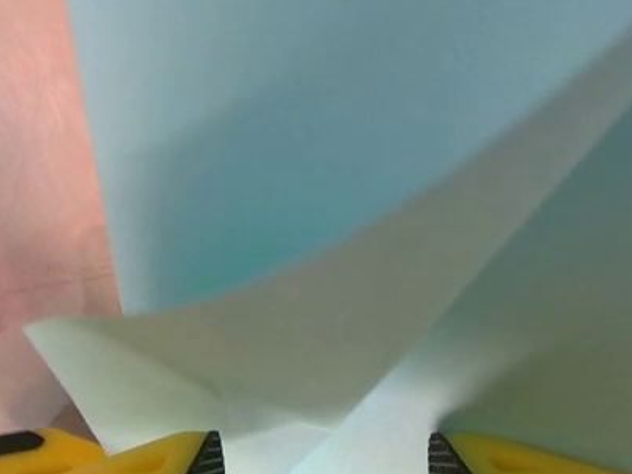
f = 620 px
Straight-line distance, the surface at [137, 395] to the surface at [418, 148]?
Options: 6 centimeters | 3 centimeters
6 centimeters

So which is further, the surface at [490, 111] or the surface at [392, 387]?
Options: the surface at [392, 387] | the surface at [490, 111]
the surface at [392, 387]

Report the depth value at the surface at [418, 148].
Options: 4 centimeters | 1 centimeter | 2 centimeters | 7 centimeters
7 centimeters

